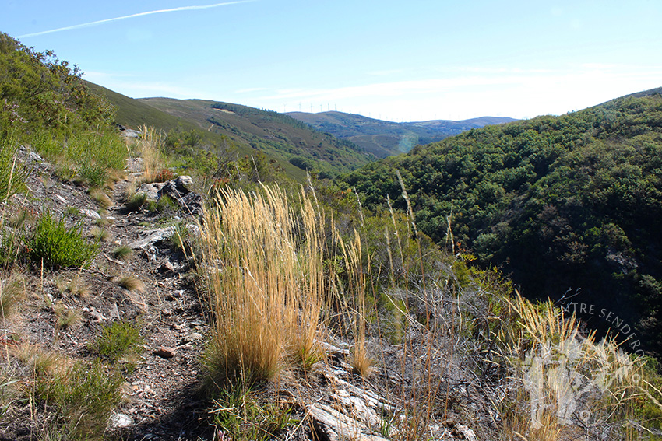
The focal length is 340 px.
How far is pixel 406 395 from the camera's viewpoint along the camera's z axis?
2.18 meters

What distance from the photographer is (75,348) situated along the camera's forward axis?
6.95 ft

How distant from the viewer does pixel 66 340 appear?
2148 mm

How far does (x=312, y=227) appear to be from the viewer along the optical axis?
7.37 ft

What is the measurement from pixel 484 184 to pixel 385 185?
1321 cm

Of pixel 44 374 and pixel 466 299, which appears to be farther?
pixel 466 299

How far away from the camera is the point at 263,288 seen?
6.38 feet

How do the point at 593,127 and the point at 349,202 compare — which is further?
the point at 593,127

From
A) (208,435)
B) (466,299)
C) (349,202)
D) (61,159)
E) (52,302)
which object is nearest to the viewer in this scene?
(208,435)

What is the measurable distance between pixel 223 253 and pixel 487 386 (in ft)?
6.73

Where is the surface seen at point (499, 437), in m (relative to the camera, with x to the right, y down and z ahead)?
(0.89, 1.15, 1.78)

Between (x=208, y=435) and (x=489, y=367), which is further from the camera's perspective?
(x=489, y=367)

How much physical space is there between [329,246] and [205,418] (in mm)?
2722

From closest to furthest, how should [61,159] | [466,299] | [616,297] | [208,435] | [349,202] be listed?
[208,435] → [466,299] → [61,159] → [349,202] → [616,297]

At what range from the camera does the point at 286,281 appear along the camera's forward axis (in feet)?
6.57

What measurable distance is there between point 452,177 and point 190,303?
3704cm

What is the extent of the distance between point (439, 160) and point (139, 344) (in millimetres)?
38651

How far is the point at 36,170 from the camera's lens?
4.42 m

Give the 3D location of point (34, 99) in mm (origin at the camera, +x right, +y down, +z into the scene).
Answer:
(-6207, -2528, 7047)

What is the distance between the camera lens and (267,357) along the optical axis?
1.89m

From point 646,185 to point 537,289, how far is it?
1240 centimetres

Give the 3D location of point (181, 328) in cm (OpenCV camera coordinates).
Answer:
(-125, 91, 282)

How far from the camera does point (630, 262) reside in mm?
22844
